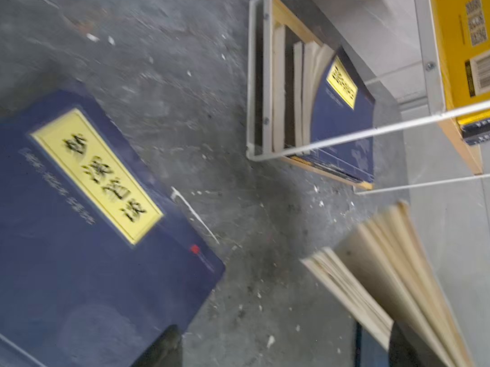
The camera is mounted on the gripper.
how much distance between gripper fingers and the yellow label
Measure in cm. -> roughly 18.1 cm
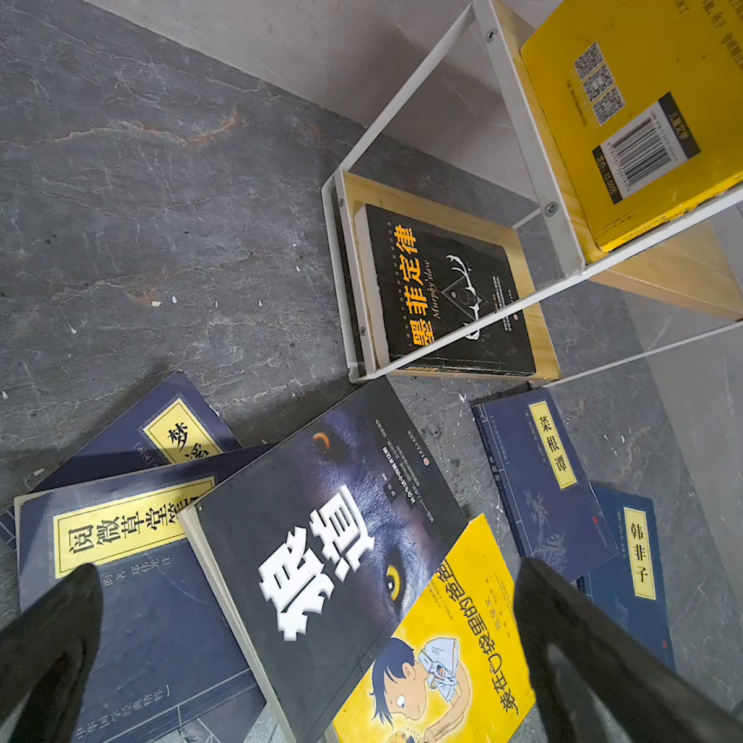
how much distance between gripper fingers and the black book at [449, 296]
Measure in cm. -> roughly 36.3 cm
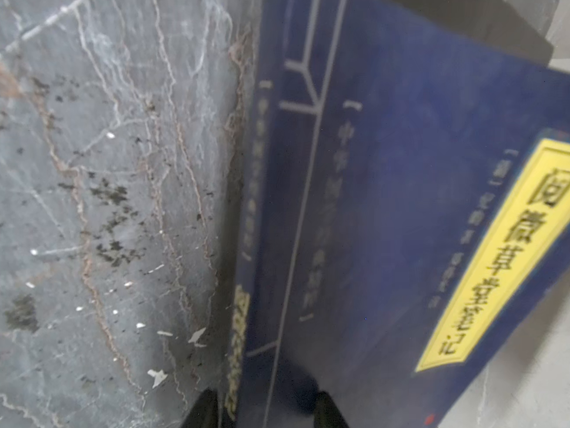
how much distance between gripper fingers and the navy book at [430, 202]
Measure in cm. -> roughly 7.8 cm
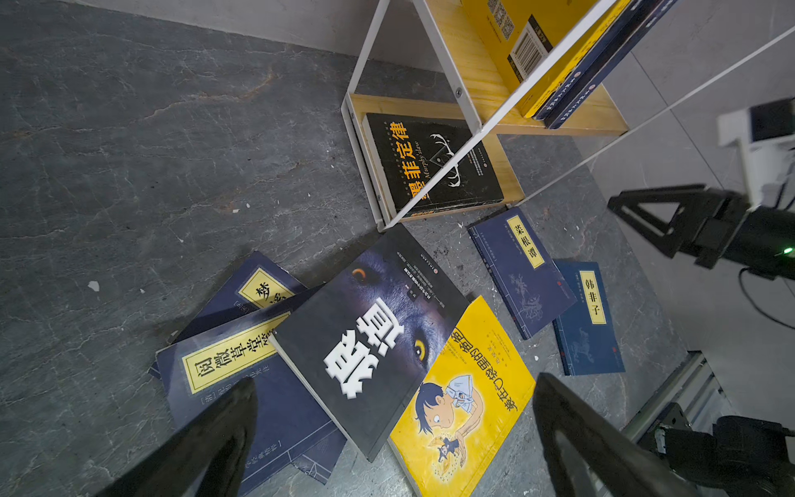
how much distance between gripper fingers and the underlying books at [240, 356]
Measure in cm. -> roughly 21.8 cm
